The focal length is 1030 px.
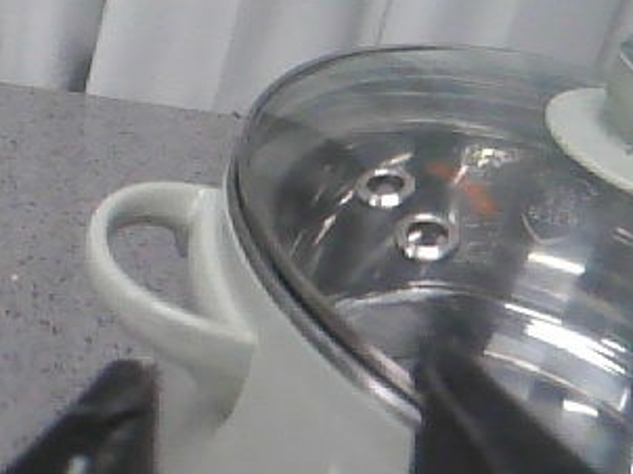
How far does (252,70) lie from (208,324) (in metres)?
0.414

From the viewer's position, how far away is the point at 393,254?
392 mm

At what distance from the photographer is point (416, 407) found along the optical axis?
231mm

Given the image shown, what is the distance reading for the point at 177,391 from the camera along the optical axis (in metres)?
0.307

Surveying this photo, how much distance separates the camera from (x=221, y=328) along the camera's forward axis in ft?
0.864

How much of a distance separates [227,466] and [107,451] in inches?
6.96

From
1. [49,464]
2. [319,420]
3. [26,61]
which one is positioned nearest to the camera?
[49,464]

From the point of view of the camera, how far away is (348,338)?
244 millimetres

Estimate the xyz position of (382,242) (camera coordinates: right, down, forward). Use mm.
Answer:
(25, 2, 388)

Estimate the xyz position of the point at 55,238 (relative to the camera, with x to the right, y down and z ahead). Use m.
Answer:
(-0.130, 0.000, 0.512)

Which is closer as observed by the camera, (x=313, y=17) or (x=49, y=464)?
(x=49, y=464)

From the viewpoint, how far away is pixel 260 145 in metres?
0.333

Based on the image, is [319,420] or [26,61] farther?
[26,61]

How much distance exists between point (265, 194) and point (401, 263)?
0.096 metres

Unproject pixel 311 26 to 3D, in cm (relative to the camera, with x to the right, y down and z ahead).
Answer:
(-0.3, -13.5, 65.4)

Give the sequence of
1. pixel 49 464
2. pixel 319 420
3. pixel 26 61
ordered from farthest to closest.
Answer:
pixel 26 61 → pixel 319 420 → pixel 49 464

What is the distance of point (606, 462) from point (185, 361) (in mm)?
186

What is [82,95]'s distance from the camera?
65.7cm

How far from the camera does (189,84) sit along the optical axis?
65.5 cm

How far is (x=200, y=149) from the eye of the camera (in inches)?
24.88

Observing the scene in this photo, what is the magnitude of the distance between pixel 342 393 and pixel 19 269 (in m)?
0.283

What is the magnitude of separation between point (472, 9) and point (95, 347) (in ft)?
1.116
